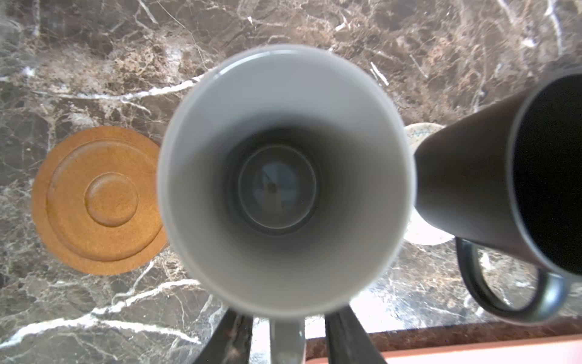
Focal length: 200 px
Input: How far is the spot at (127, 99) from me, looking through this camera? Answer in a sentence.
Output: In camera coordinates, the spot at (127, 99) has a depth of 17.4 cm.
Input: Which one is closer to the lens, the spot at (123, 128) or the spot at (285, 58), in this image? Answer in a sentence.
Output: Of the spot at (285, 58) and the spot at (123, 128), the one nearer the lens is the spot at (285, 58).
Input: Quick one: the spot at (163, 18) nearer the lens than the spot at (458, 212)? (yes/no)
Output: no
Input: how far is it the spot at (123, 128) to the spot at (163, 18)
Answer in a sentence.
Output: The distance separating the spot at (123, 128) and the spot at (163, 18) is roughly 9.9 cm.
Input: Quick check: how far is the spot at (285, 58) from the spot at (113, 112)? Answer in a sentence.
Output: The vector from the spot at (285, 58) to the spot at (113, 112) has a length of 18.3 cm.
